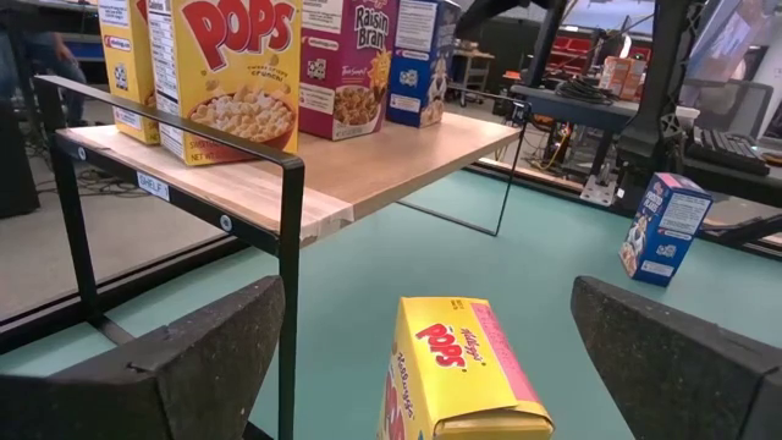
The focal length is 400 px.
**In a per-half count of items, which half's total, left or right, does the yellow box @ (124, 61) add to? Format: JSON**
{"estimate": "left"}

**If the two vertical halves of the frame changed places, would the part of the yellow box @ (124, 61) be found to the right of the centre line? Format: JSON**
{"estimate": "yes"}

